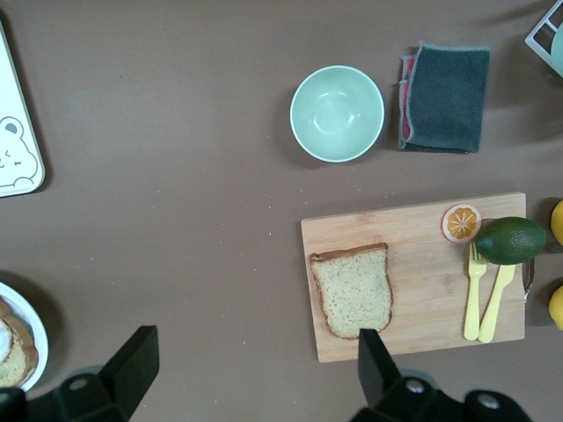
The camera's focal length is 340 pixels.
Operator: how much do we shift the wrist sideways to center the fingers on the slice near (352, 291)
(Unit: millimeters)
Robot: right 117
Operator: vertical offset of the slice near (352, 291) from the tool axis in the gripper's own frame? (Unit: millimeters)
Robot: down 98
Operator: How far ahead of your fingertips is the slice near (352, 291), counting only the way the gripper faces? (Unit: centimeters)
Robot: 33.6
